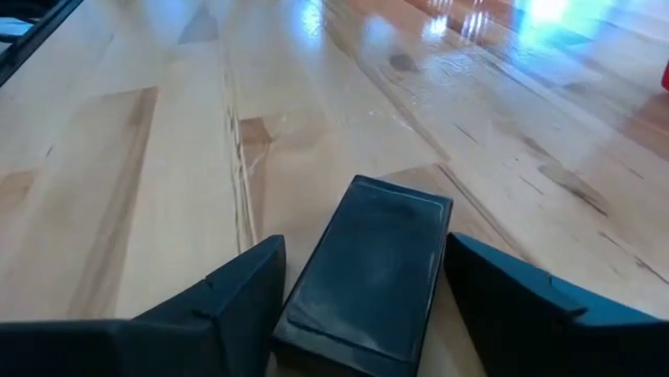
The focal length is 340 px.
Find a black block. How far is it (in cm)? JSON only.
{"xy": [349, 333], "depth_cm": 7.2}
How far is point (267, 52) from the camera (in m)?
0.20
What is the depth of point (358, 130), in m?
0.15
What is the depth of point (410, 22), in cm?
23.1
